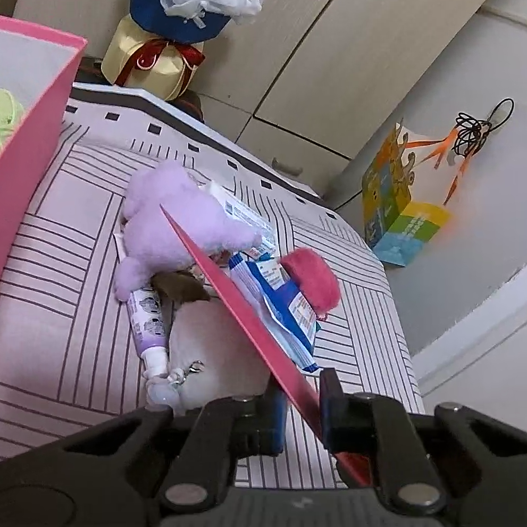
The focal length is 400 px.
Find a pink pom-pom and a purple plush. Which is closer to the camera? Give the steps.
Pink pom-pom: at (312, 278), depth ≈ 35.7 cm
Purple plush: at (152, 233), depth ≈ 26.0 cm
Comparison: 26.0 < 35.7
Closer: purple plush
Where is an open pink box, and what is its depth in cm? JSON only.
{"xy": [3, 214], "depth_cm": 17.8}
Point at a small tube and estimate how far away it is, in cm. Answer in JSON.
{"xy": [150, 320], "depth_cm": 25.1}
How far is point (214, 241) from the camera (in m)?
0.27
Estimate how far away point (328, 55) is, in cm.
88.7
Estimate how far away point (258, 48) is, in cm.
84.0
